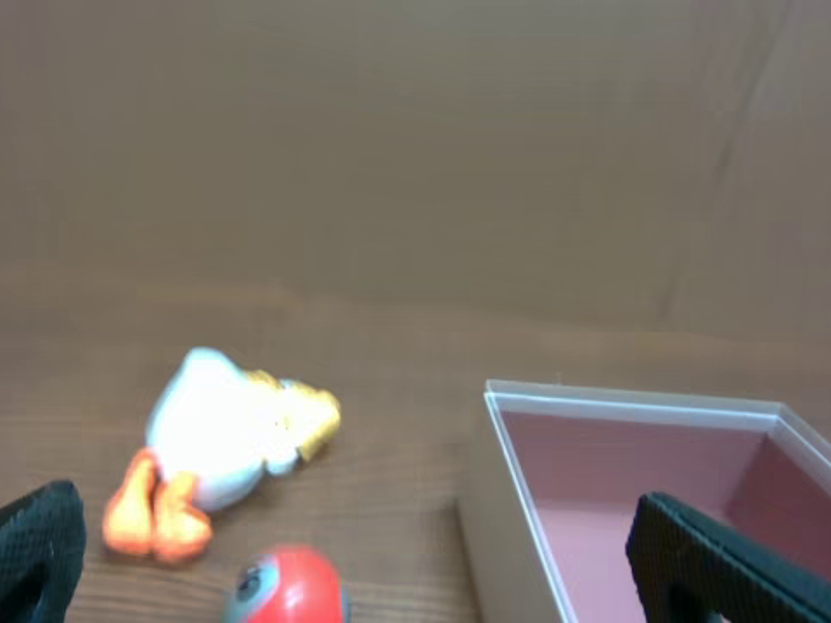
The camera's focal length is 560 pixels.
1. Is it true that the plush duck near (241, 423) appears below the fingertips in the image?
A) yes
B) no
B)
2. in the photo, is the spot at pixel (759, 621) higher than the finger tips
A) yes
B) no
B)
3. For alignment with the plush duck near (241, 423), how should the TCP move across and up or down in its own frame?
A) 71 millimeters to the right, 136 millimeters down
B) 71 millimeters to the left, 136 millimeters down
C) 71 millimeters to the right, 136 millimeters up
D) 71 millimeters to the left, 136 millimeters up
B)
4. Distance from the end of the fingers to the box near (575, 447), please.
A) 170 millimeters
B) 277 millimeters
B)
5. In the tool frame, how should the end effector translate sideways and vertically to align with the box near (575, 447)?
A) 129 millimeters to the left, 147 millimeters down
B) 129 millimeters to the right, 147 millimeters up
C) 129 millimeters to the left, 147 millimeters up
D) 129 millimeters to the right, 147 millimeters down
D)
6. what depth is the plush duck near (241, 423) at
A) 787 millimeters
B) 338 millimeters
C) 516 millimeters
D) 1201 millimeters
B)
